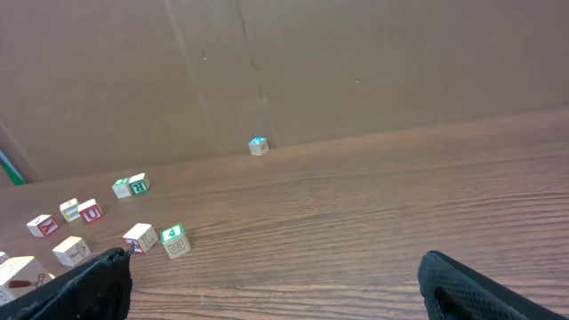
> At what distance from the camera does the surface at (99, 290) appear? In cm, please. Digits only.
7.8
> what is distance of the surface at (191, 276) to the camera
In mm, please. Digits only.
352
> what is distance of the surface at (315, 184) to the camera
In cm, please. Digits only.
47.7
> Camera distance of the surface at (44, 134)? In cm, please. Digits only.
79.5
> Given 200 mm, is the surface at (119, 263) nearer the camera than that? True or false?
True
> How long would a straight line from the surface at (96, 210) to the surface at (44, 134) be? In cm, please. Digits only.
43.8
